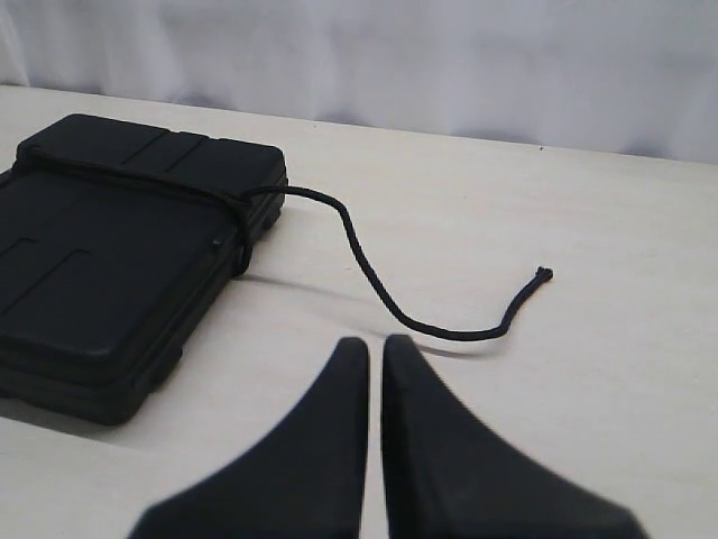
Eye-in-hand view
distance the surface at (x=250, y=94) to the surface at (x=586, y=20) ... 0.415 m
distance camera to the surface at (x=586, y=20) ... 0.612 m
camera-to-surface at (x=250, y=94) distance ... 0.737 m
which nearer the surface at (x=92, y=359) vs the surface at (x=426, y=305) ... The surface at (x=92, y=359)
